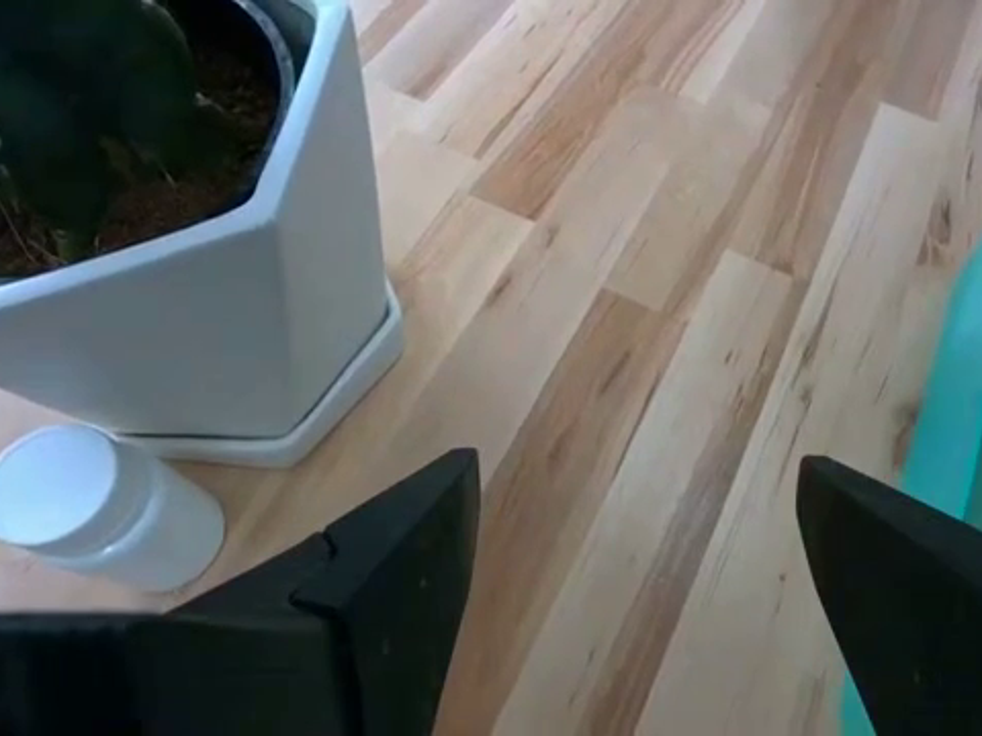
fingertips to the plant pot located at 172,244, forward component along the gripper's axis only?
4.7 cm

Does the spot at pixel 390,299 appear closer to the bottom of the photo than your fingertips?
no

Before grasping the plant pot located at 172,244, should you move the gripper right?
no

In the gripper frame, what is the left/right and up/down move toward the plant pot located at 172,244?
10.0 cm left, 3.3 cm up

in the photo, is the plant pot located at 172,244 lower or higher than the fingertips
higher

